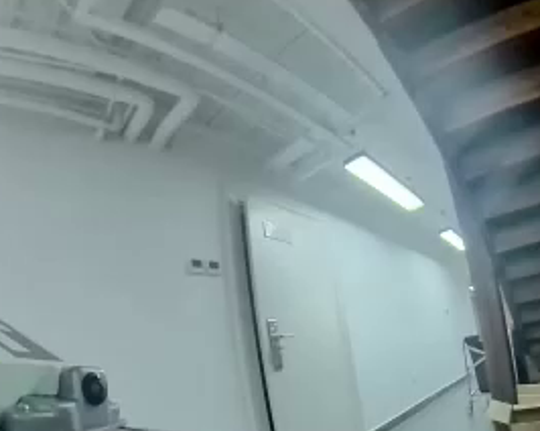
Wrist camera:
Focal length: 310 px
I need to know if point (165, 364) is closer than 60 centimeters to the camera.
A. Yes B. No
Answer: B
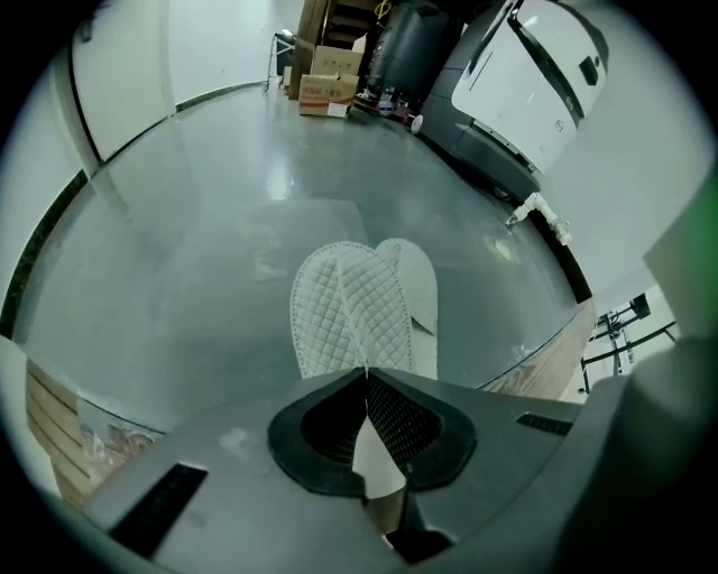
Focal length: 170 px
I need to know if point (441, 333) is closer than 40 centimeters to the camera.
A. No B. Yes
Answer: B
